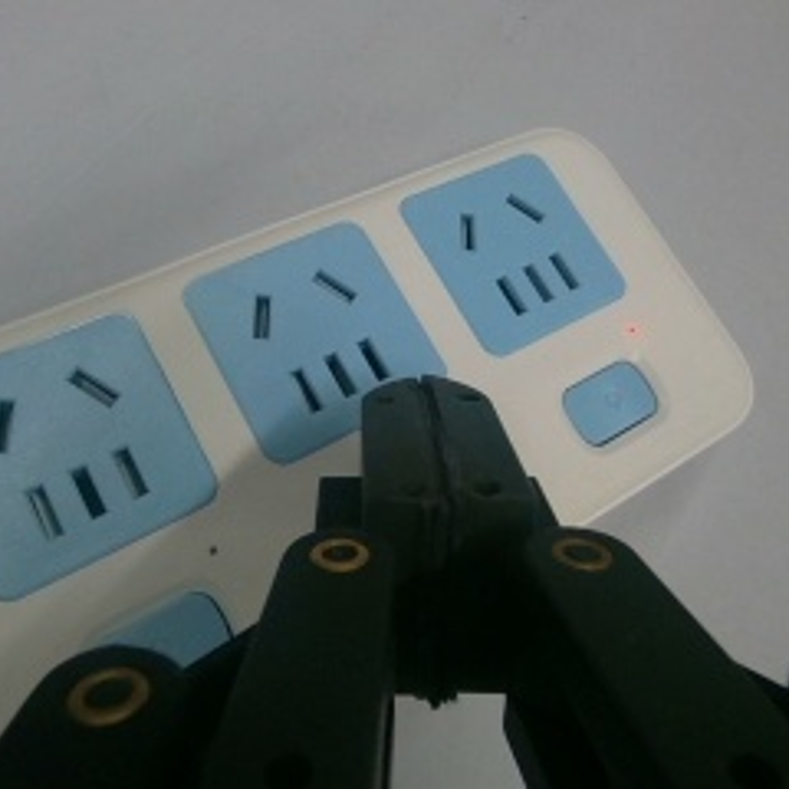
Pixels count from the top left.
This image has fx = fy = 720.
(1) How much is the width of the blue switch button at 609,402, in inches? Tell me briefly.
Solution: Approximately 0.4 inches.
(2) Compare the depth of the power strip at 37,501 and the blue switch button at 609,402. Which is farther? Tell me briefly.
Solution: The blue switch button, I'd say.
